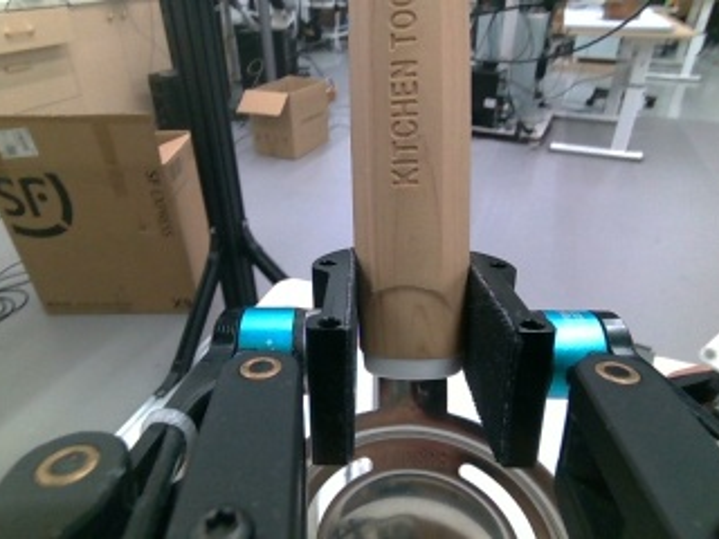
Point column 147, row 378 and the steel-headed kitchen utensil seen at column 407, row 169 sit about 1.43 metres from each other.
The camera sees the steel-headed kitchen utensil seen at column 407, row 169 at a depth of 0.09 metres.
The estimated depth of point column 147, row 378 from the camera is 1.35 metres.
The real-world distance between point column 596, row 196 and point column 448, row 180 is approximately 2.62 metres.
